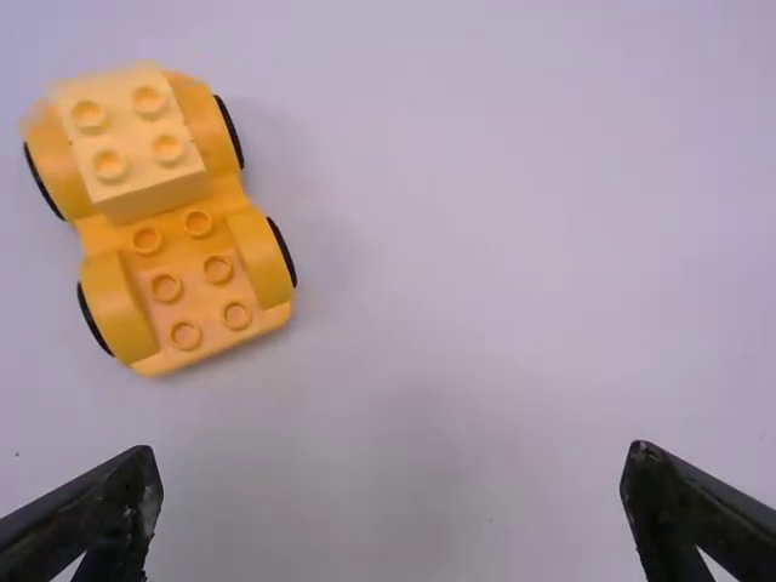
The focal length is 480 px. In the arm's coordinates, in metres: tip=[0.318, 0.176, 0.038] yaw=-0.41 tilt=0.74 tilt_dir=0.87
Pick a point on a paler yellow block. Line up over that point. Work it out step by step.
Paler yellow block: pixel (131, 141)
Going straight down, the gripper lands at: (339, 449)
Offset right in the picture ≈ -0.066 m
Offset up in the picture ≈ 0.088 m
Picture right, in the arm's axes = (cos(yaw), sin(yaw)) = (cos(-0.41), sin(-0.41)) = (0.917, -0.399)
Picture up, in the arm's axes = (-sin(yaw), cos(yaw)) = (0.399, 0.917)
Move = offset right × picture right + offset up × picture up = -0.066 × (0.917, -0.399) + 0.088 × (0.399, 0.917) = (-0.025, 0.107) m
Goal = tip + move = (0.318, 0.176) + (-0.025, 0.107) = (0.293, 0.283) m
Length of the move = √((-0.025)² + 0.107²) = 0.110 m
Lined up already (within 0.02 m)? 0.110 ≥ 0.02, so no
